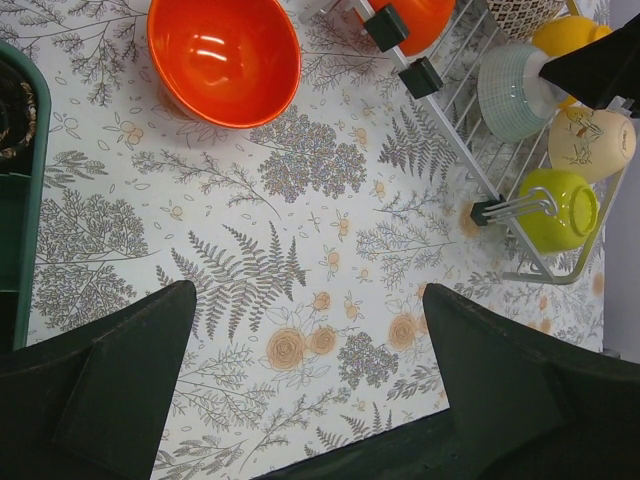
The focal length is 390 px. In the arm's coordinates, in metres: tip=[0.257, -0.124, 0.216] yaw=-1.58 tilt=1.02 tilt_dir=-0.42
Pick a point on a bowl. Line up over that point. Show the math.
Bowl: at (225, 57)
Going straight down, the gripper lands at: (178, 269)
Offset right in the image ~ 0.023 m
Offset up in the image ~ 0.163 m
Image right, in the arm's axes = (cos(yaw), sin(yaw)) = (cos(-1.58), sin(-1.58)) = (-0.009, -1.000)
Image up, in the arm's axes = (-sin(yaw), cos(yaw)) = (1.000, -0.009)
Move = offset right * image right + offset up * image up = 0.023 * (-0.009, -1.000) + 0.163 * (1.000, -0.009) = (0.163, -0.024) m
Goal = tip + move = (0.257, -0.124) + (0.163, -0.024) = (0.420, -0.148) m
Length of the move = sqrt(0.163**2 + (-0.024)**2) = 0.165 m
Lined up before the move (within 0.02 m)? 0.165 >= 0.02, so no
